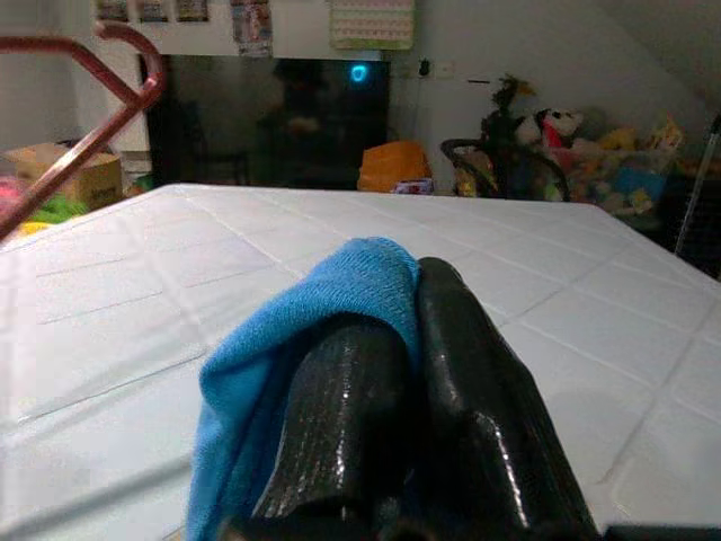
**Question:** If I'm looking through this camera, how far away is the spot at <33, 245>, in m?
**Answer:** Estimated at 0.477m.

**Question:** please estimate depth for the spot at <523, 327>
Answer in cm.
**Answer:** About 34.1cm from the camera.

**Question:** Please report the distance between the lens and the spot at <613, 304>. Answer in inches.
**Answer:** Somewhere near 15.2in.

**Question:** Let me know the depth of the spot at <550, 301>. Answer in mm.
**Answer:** I'd estimate 384mm.

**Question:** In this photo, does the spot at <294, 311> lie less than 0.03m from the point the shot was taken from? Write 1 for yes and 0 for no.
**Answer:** 0

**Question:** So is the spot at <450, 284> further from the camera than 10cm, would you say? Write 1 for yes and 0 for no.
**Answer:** 0

